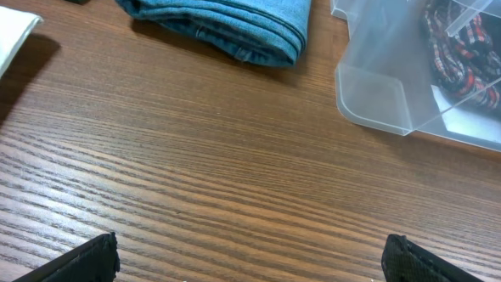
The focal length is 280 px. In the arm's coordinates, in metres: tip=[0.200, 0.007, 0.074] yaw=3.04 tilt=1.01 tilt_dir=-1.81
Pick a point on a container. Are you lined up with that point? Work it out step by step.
Container: at (430, 69)
Spot straight below the gripper: (218, 277)
Error right in the picture ~ 0.135 m
Error up in the picture ~ 0.133 m
Picture right, in the arm's axes = (cos(yaw), sin(yaw)) = (cos(3.04), sin(3.04)) = (-0.995, 0.101)
Picture up, in the arm's axes = (-sin(yaw), cos(yaw)) = (-0.101, -0.995)
Move = error right * picture right + error up * picture up = 0.135 * (-0.995, 0.101) + 0.133 * (-0.101, -0.995) = (-0.148, -0.119) m
Goal = tip + move = (0.200, 0.007) + (-0.148, -0.119) = (0.052, -0.112) m
Length of the move = sqrt((-0.148)**2 + (-0.119)**2) = 0.190 m
Lined up (within 0.02 m)? 0.190 >= 0.02, so no
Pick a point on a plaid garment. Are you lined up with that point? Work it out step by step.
Plaid garment: at (465, 64)
Spot straight below the gripper: (218, 277)
Error right in the picture ~ 0.153 m
Error up in the picture ~ 0.130 m
Picture right, in the arm's axes = (cos(yaw), sin(yaw)) = (cos(3.04), sin(3.04)) = (-0.995, 0.101)
Picture up, in the arm's axes = (-sin(yaw), cos(yaw)) = (-0.101, -0.995)
Move = error right * picture right + error up * picture up = 0.153 * (-0.995, 0.101) + 0.130 * (-0.101, -0.995) = (-0.165, -0.114) m
Goal = tip + move = (0.200, 0.007) + (-0.165, -0.114) = (0.035, -0.107) m
Length of the move = sqrt((-0.165)**2 + (-0.114)**2) = 0.201 m
Lined up (within 0.02 m)? 0.201 >= 0.02, so no
